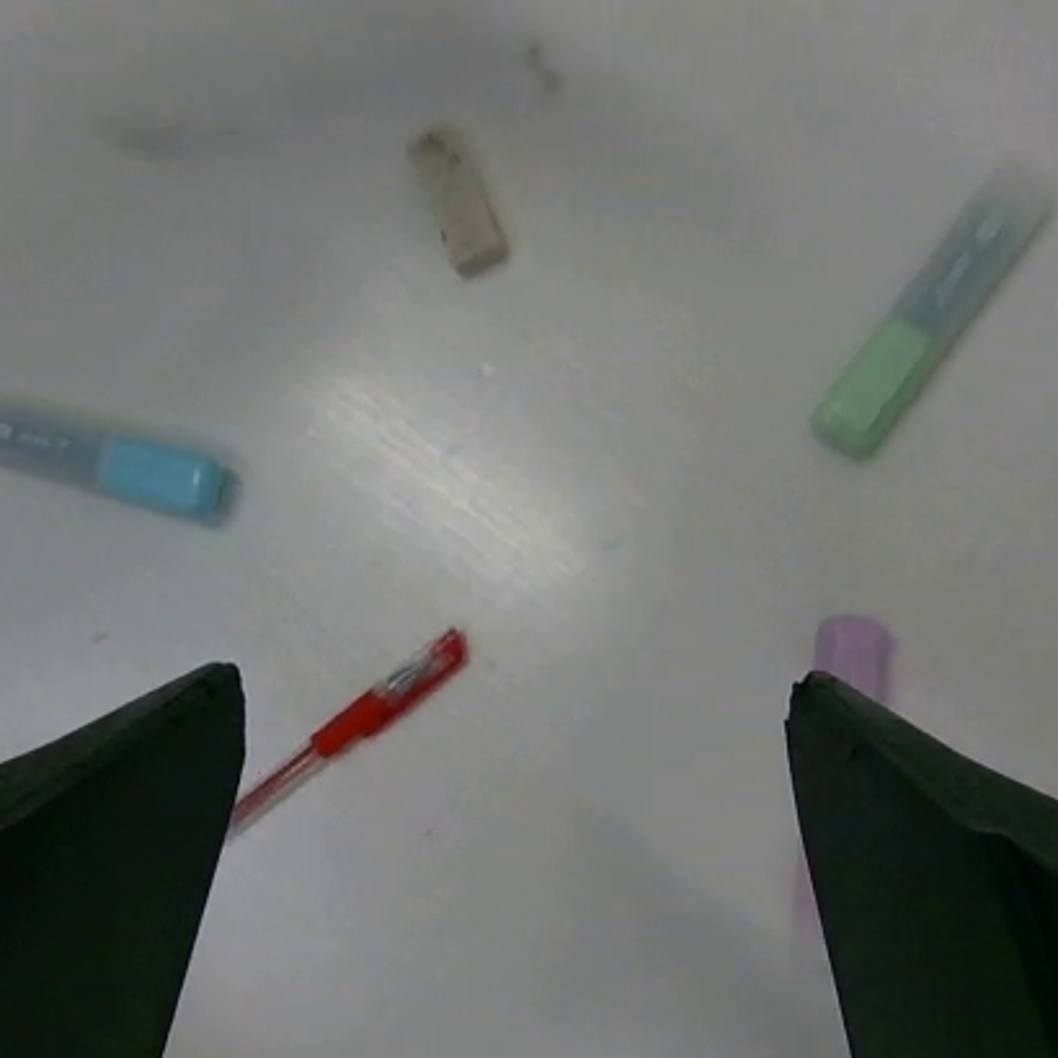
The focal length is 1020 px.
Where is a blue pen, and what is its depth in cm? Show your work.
Position in the image: (158, 476)
Opposite edges: (80, 487), (98, 422)
Apparent size = sqrt((98 - 80)^2 + (487 - 422)^2) = 67 px
True size ≈ 2.6 cm
Depth = focal length * true size / apparent size = 1020 * 2.6 / 67 = 39.6 cm
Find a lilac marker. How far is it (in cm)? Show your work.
Position in the image: (852, 643)
Opposite edges: (817, 651), (888, 661)
Apparent size = sqrt((888 - 817)^2 + (661 - 651)^2) = 72 px
True size ≈ 2.4 cm
Depth = focal length * true size / apparent size = 1020 * 2.4 / 72 = 34.0 cm
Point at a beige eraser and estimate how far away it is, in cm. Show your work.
Position in the image: (439, 156)
Opposite edges: (430, 129), (486, 270)
Apparent size = sqrt((486 - 430)^2 + (270 - 129)^2) = 152 px
True size ≈ 5.9 cm
Depth = focal length * true size / apparent size = 1020 * 5.9 / 152 = 39.6 cm
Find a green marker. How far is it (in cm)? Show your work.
Position in the image: (1007, 212)
Opposite edges: (907, 290), (962, 332)
Apparent size = sqrt((962 - 907)^2 + (332 - 290)^2) = 69 px
True size ≈ 2.4 cm
Depth = focal length * true size / apparent size = 1020 * 2.4 / 69 = 35.5 cm
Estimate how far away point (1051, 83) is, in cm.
36.2
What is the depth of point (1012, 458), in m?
0.348
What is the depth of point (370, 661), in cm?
36.7
